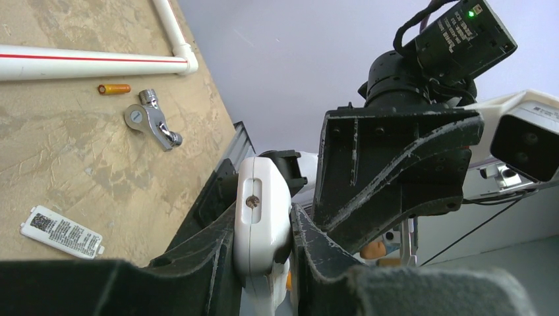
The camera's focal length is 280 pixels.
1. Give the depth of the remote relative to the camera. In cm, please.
10.4 centimetres.
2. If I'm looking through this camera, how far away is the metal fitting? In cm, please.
33.2 centimetres.
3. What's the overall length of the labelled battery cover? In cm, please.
5.8 centimetres.
